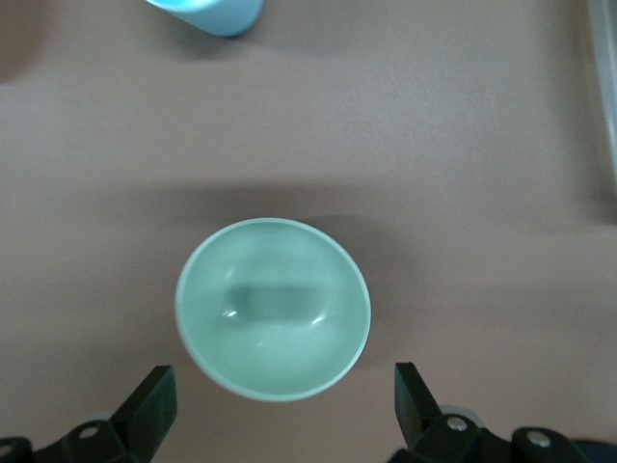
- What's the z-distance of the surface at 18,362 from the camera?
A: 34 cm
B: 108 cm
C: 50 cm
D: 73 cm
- A: 34 cm
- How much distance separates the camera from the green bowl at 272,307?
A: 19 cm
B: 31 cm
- B: 31 cm
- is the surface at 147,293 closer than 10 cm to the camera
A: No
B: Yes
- A: No
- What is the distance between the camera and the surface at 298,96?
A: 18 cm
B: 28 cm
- B: 28 cm
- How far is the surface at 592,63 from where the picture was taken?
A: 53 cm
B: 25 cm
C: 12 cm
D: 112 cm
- B: 25 cm
